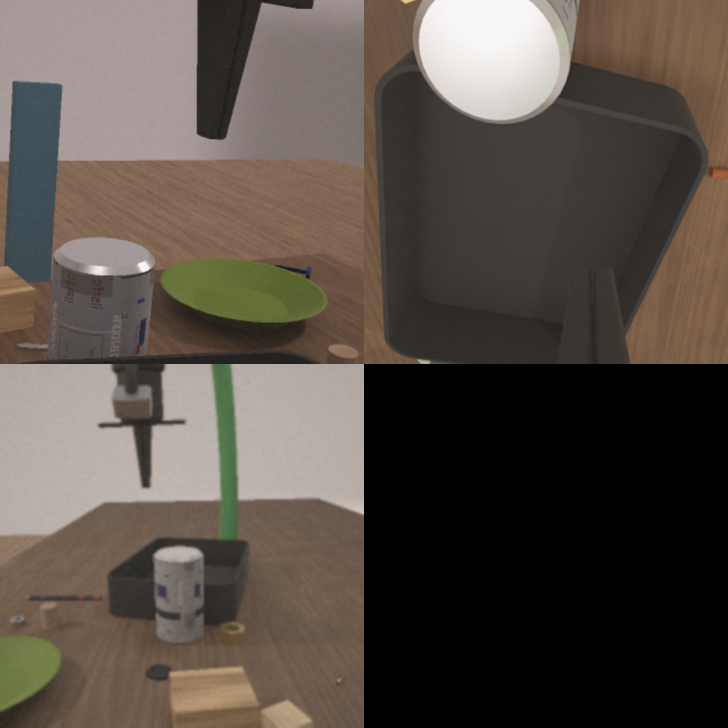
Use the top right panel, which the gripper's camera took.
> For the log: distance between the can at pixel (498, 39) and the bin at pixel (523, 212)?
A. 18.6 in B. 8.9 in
B
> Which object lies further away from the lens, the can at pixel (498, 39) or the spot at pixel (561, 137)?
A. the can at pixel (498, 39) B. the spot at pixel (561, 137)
B
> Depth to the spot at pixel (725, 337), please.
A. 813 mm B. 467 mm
B
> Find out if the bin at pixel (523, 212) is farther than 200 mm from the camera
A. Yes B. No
A
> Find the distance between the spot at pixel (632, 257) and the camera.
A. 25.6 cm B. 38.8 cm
B
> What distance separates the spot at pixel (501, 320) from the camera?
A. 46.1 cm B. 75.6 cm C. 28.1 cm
A
